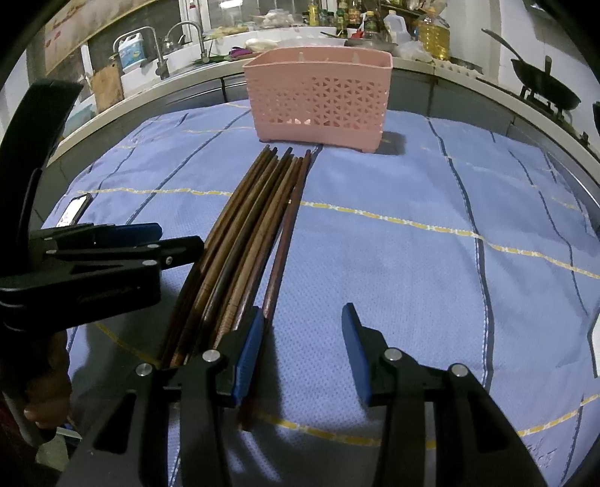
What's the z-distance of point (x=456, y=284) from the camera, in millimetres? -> 133
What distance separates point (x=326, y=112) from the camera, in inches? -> 8.4
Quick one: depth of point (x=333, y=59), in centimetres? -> 21.9
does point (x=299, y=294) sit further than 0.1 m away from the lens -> yes
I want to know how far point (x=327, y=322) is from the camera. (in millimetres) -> 130
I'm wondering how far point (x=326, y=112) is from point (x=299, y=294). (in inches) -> 7.6
